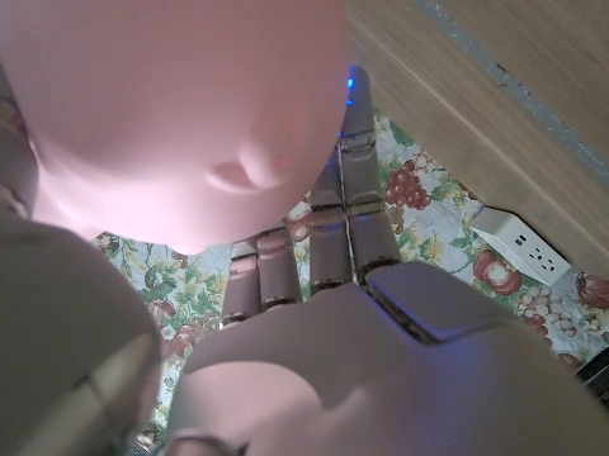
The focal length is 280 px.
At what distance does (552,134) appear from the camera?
29.7 cm

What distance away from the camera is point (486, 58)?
0.267 meters

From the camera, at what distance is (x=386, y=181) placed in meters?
0.554

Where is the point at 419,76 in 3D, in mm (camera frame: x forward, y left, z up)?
(356, -131, 162)

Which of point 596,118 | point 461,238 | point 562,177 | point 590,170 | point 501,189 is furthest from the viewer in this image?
point 461,238

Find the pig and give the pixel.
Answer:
(173,114)

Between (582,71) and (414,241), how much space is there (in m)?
0.379

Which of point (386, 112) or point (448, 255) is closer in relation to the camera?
point (386, 112)

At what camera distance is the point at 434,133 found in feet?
1.517

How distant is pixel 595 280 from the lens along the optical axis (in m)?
0.575

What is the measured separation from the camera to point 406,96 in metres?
0.419

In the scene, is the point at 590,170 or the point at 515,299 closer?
the point at 590,170

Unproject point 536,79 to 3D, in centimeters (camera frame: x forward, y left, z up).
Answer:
(25.2, -17.9, 10.7)

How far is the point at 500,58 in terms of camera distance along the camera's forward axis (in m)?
0.258

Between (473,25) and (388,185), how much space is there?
32.0 cm

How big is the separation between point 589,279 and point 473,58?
1.689 feet

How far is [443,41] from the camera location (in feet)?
0.923

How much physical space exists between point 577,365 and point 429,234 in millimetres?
335
